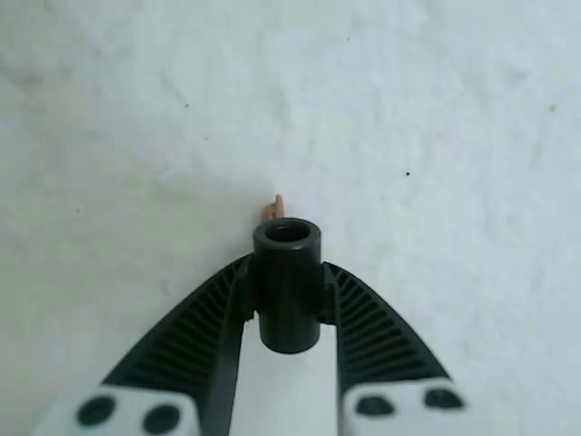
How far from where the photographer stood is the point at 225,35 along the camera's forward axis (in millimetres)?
125

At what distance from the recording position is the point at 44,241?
0.128 meters

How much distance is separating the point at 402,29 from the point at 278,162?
0.189ft

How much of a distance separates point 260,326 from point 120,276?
1.92 inches

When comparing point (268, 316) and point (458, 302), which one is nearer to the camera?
point (268, 316)

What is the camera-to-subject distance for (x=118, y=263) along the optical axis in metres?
0.132

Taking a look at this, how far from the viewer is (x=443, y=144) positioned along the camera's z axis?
13.7 cm

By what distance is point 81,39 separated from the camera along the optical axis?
0.399ft

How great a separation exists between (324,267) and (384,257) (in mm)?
28

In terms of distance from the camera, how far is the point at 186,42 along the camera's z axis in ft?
0.408

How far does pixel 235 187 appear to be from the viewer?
13.2 cm

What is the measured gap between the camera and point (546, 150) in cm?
14.1

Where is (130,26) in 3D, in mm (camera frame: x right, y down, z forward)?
(-50, -57, 122)

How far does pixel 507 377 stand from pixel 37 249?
168mm

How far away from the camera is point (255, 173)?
0.132m

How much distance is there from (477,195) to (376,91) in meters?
0.050

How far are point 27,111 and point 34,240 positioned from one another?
0.039m

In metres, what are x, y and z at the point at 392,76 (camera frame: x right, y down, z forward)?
(0.030, -0.046, 0.132)

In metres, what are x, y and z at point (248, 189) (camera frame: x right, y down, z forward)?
(-0.017, -0.009, 0.132)

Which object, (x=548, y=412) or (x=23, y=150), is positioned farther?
(x=548, y=412)

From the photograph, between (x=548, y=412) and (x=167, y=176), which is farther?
(x=548, y=412)
